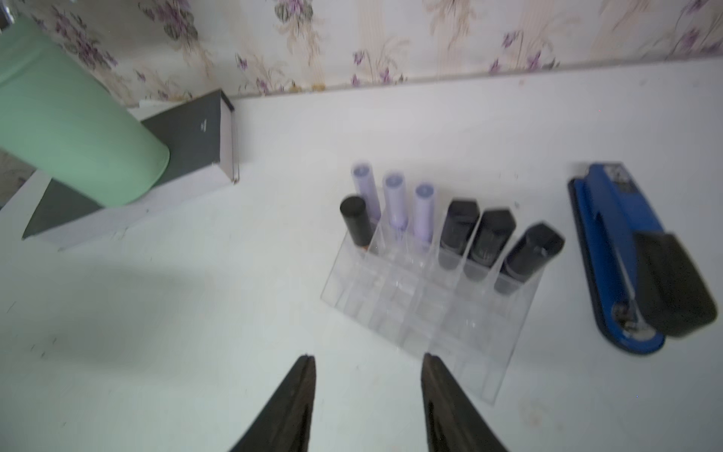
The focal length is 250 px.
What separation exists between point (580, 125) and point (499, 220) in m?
0.258

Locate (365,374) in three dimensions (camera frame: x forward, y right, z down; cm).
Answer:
(22.2, 0.1, 12.3)

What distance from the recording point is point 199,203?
0.359m

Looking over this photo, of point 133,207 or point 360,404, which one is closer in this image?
point 360,404

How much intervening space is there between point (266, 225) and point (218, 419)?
0.613 ft

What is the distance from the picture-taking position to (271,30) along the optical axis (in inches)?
16.24

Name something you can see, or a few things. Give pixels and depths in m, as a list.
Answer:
- blue stapler (618,243): 0.201 m
- organizer (470,372): 0.208 m

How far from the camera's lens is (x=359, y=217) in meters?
0.188

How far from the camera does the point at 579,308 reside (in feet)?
0.712

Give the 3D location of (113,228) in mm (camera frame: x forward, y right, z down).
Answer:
(356, -353, 6)

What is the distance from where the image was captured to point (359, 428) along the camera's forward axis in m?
0.205

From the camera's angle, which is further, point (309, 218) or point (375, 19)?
point (375, 19)

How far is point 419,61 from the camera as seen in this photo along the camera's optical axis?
41.8 centimetres

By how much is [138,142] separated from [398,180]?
1.096 feet

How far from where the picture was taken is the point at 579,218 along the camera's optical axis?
0.249 m

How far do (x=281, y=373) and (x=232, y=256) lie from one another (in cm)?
14.3

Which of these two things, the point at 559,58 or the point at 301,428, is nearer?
the point at 301,428

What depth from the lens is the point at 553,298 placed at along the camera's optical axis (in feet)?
0.734
